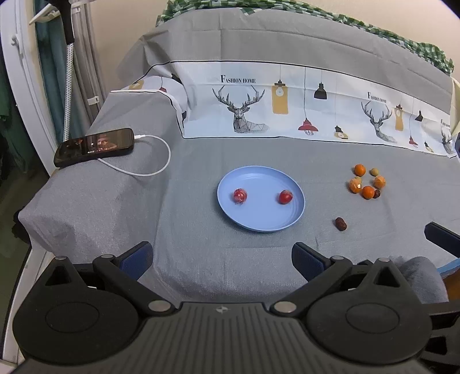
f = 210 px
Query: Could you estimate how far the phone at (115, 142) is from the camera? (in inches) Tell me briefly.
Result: Seen from the camera, the phone at (115, 142) lies at a depth of 13.7 in.
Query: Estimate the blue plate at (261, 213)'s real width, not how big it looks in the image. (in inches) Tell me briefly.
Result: The span of the blue plate at (261, 213) from edge to edge is 7.7 in.
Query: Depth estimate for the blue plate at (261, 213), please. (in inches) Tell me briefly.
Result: The camera is separated from the blue plate at (261, 213) by 17.7 in.
